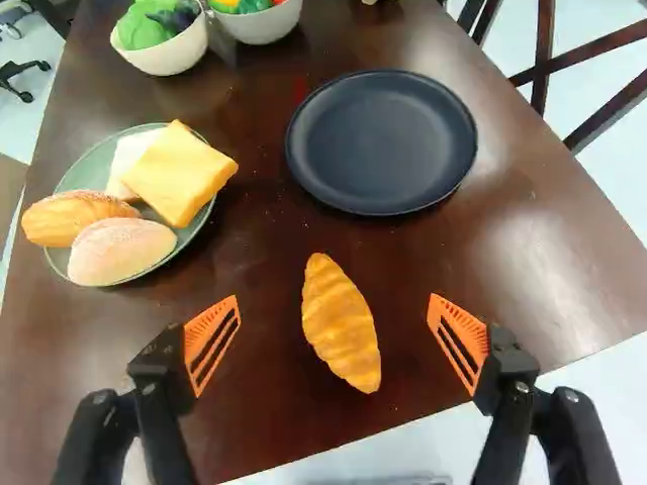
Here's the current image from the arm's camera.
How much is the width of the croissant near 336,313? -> Roughly 6.5cm
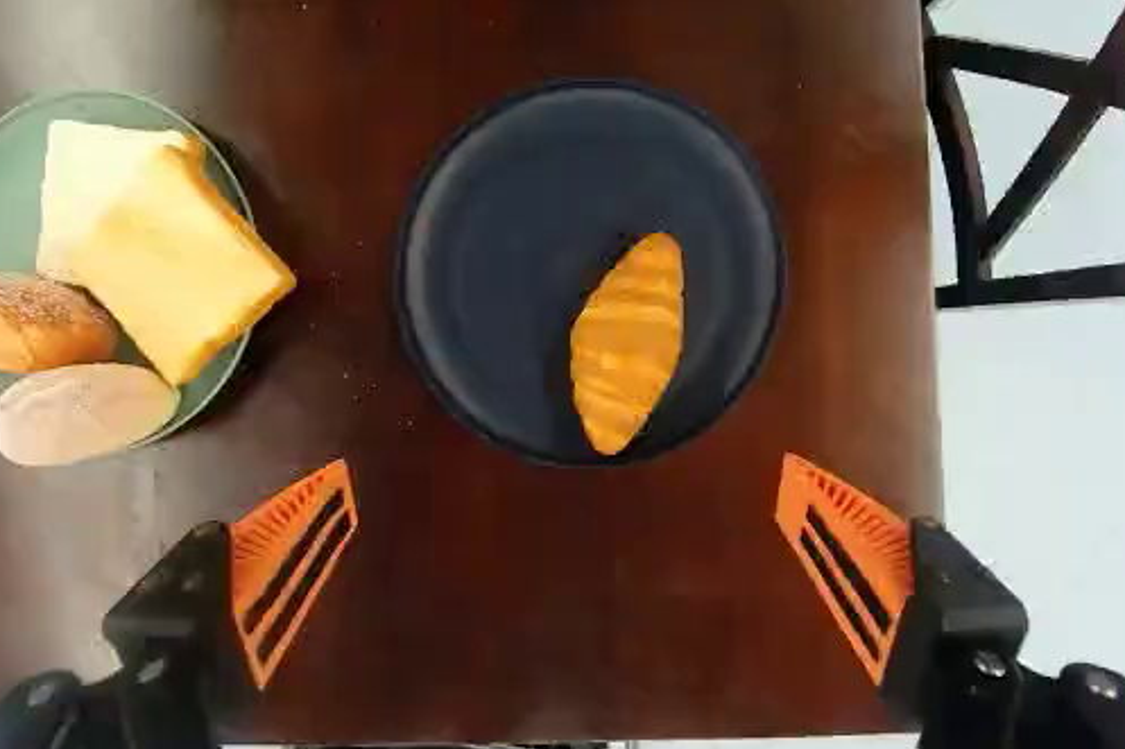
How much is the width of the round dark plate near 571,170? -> Roughly 25.7cm
